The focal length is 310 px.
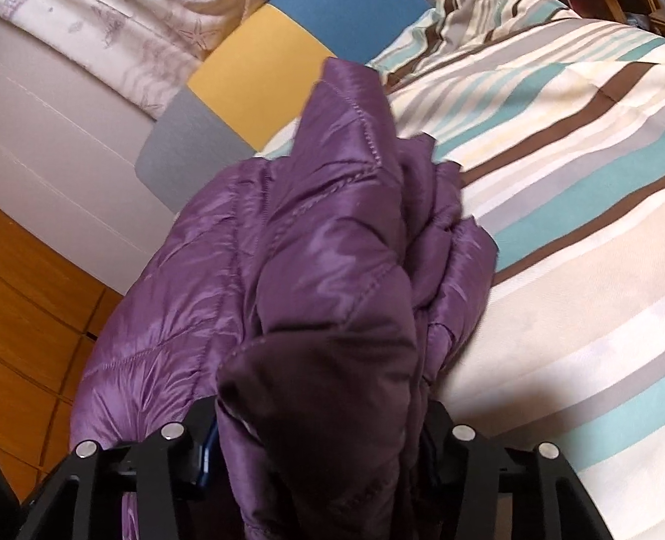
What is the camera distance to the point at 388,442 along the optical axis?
6.3 centimetres

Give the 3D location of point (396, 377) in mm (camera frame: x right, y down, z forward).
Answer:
(15, 25, 69)

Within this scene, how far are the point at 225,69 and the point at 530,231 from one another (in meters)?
0.964

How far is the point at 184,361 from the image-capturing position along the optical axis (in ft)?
0.393

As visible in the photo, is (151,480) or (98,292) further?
(98,292)

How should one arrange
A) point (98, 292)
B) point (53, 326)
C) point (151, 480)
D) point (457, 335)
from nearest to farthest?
1. point (151, 480)
2. point (457, 335)
3. point (53, 326)
4. point (98, 292)

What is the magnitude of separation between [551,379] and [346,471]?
9.3 centimetres

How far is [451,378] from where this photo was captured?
0.418 ft

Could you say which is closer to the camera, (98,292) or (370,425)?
(370,425)

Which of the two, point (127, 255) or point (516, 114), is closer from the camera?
point (516, 114)

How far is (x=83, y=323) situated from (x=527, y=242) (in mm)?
1839

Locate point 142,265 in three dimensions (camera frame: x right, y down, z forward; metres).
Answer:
(-1.060, -0.044, 1.482)

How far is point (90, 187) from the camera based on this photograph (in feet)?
3.704

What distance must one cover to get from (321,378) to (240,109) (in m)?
0.953

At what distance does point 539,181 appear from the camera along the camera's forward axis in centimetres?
14.8

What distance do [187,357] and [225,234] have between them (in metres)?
0.076

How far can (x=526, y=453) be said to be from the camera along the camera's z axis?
0.065 meters

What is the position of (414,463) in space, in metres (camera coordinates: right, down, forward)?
(0.024, 0.054, 0.072)

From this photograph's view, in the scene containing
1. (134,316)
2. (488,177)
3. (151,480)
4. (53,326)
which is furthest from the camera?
(53,326)

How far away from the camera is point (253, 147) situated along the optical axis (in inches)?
34.38

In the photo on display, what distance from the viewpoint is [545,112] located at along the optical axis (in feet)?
0.549

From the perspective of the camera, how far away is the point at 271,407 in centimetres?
5.9

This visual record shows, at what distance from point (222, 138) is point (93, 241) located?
110.7 cm
